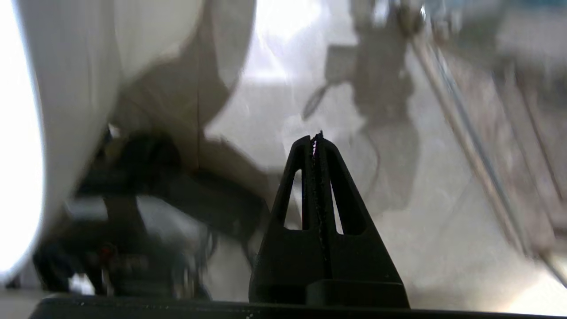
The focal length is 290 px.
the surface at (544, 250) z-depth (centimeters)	55.9
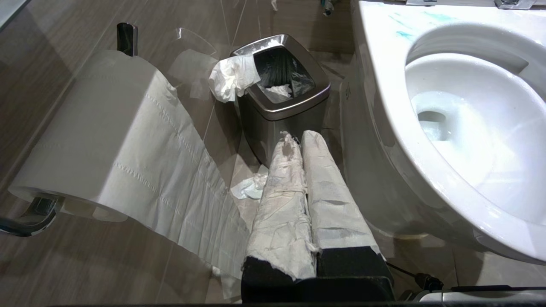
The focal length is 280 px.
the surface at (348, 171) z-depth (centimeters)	83.4
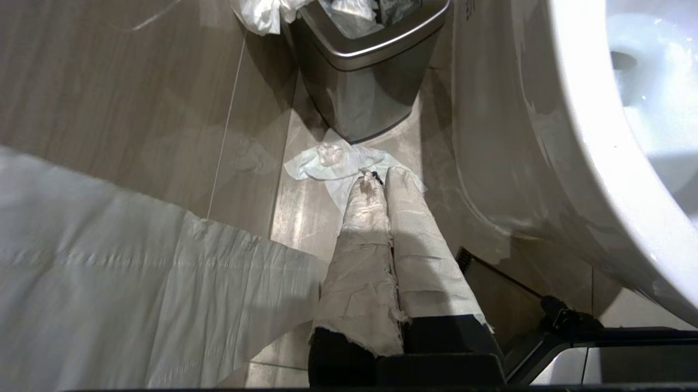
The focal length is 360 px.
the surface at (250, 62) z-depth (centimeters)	50.3
